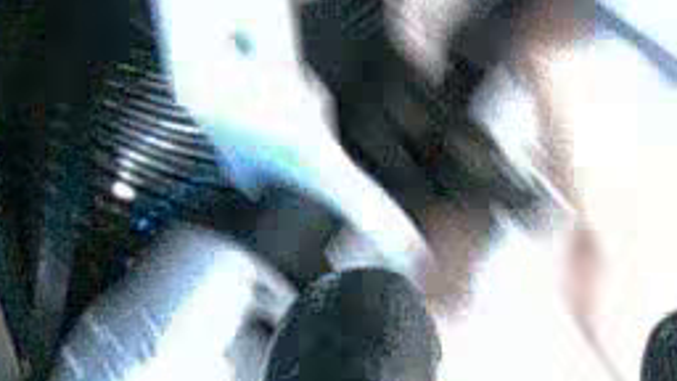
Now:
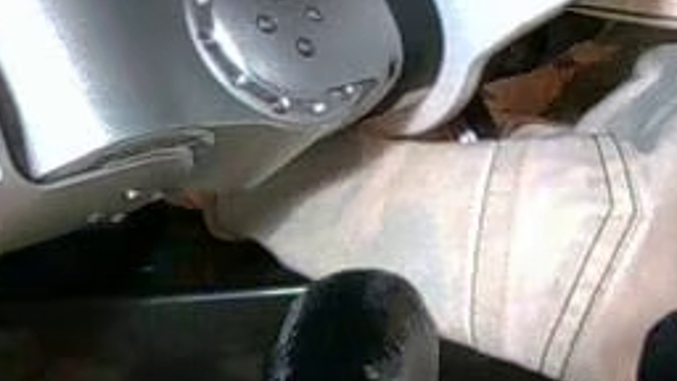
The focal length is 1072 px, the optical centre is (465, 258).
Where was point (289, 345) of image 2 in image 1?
on the gripper
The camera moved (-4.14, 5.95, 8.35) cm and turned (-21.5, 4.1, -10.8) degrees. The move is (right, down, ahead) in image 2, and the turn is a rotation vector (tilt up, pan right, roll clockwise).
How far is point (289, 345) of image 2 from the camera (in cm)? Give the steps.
In image 1: it moves with the camera, so can't triangulate
Estimated depth: about 9.2 cm
